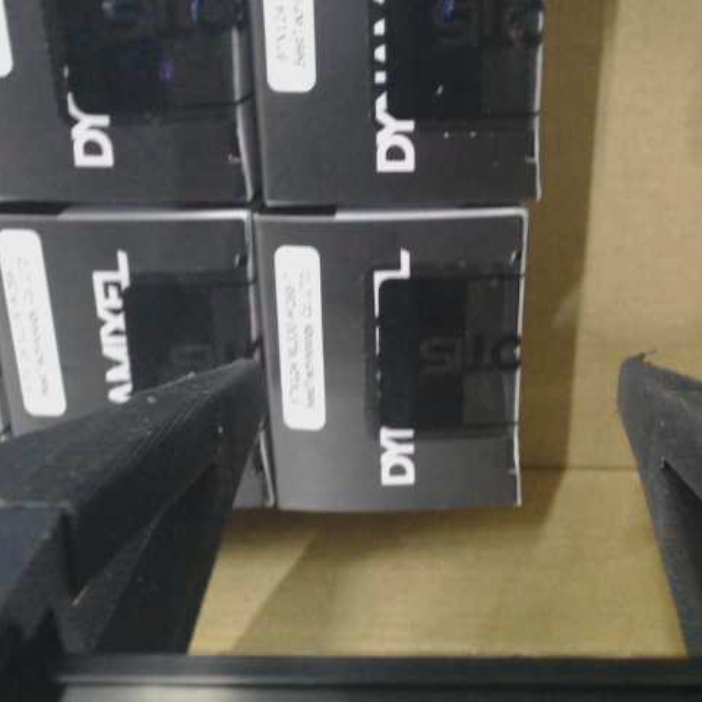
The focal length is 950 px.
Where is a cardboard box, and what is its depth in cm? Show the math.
Pixel: (395, 103)
Endpoints: (258, 103), (538, 103)
Size in pixels = 538 − 258 = 280 px
True size ≈ 4.6 cm
Depth = focal length × true size / size in pixels = 950 × 4.6 / 280 = 15.6 cm
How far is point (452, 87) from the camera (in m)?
0.155
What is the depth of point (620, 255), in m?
0.221
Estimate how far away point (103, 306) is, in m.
0.169
